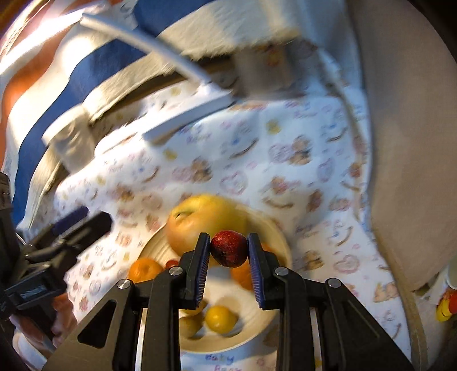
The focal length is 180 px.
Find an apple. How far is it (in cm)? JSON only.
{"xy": [211, 214], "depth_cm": 16.7}
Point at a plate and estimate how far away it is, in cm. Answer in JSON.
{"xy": [222, 290], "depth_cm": 17.5}
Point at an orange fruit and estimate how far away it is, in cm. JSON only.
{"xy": [145, 269], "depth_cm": 17.1}
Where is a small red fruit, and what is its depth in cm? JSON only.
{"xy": [229, 249], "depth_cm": 10.7}
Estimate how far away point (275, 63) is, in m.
0.15
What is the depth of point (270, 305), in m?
0.06
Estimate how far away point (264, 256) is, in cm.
8.9
